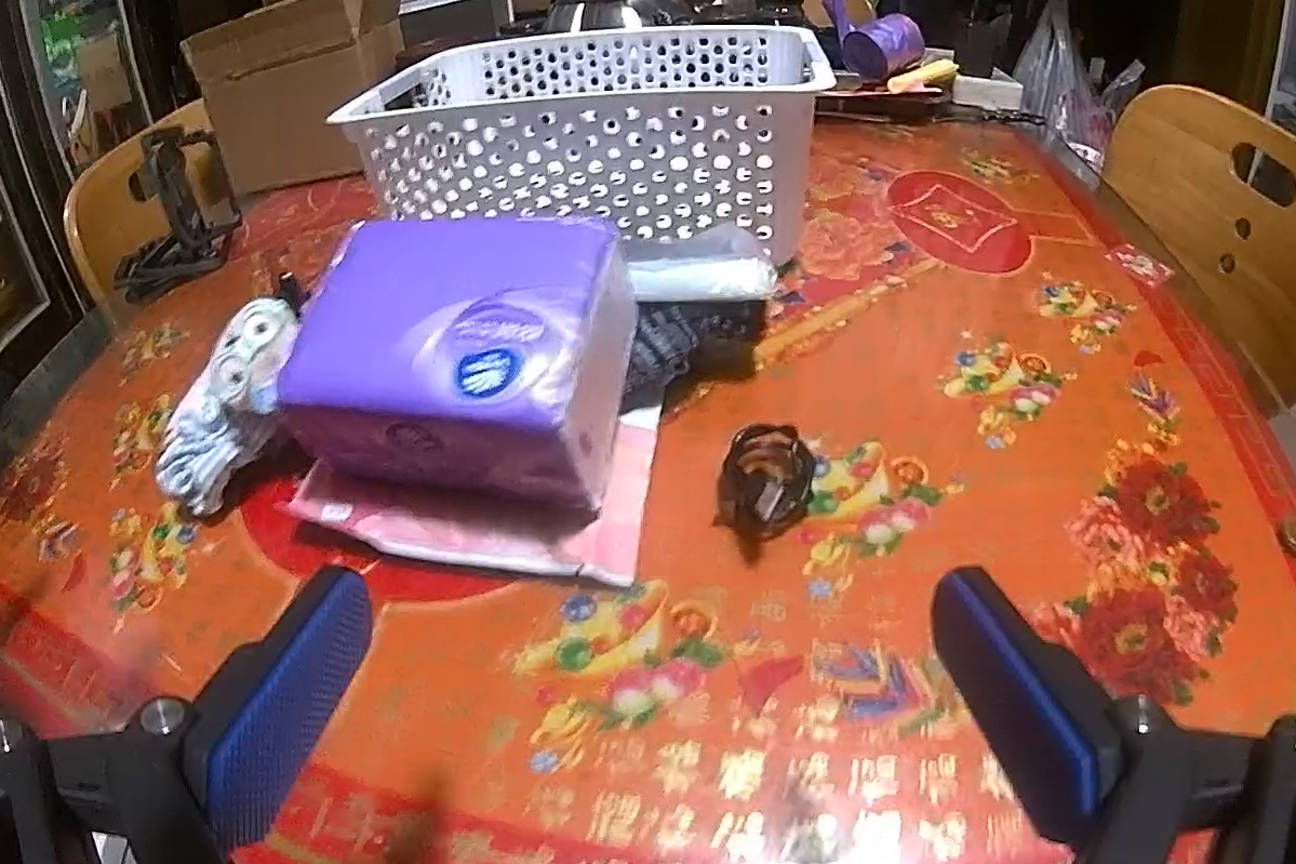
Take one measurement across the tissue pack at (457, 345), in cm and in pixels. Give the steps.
Physical size ≈ 10.5 cm
Edge pixels: (439, 486), (475, 219)
Size in the image = sqrt((475 - 439)^2 + (486 - 219)^2) = 269 px
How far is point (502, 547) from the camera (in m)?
0.244
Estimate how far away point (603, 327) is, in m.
0.239
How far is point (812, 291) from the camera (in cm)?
38.8
